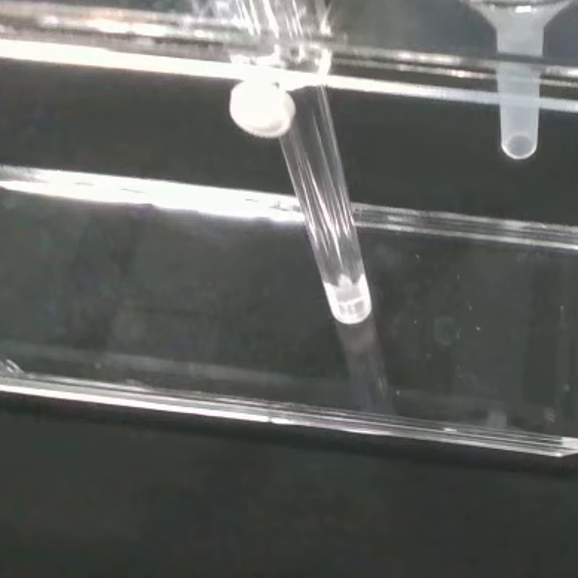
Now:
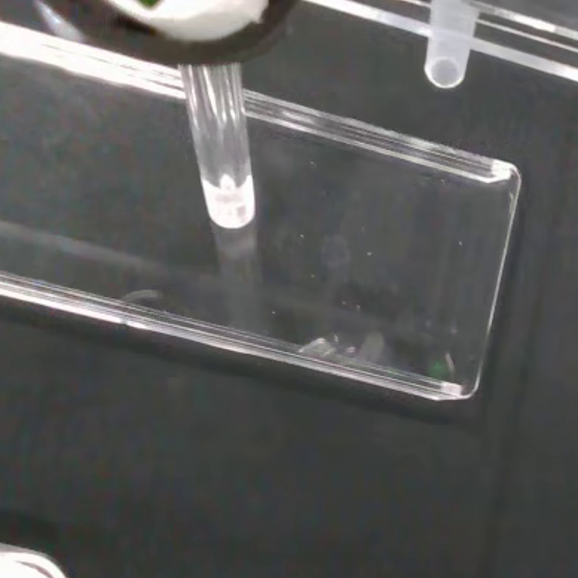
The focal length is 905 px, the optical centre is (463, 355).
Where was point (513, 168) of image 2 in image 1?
out of view
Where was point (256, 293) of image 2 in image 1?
[381, 378]
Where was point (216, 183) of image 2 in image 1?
[335, 283]
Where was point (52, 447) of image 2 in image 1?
[218, 539]
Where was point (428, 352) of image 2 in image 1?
[546, 412]
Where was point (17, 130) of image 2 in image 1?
[163, 266]
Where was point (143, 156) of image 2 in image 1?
[271, 273]
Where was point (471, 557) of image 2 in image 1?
out of view
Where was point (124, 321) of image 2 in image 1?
[269, 419]
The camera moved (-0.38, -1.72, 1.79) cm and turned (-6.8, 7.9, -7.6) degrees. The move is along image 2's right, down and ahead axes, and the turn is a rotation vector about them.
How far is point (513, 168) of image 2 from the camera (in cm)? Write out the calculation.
Match in image 1: out of view, so can't triangulate
Depth by eye: about 35.1 cm
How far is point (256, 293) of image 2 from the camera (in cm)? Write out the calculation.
Match in image 1: (381, 378)
Lens distortion: small
Without the rotation = (381, 378) rotated by (6.8, -7.9, 7.6) degrees = (257, 250)
Disparity in y = 250 - 293 = -43 px
Pixels from centre = 250 - 355 = -105 px
Depth = (focal length * move down - pixels from centre * move ahead) / disparity = (905 * (-1.72) - (-105) * 1.79) / (-43) = (-1556.6 - (-187.95)) / (-43) = -1368.65 / (-43) = 31.8 cm
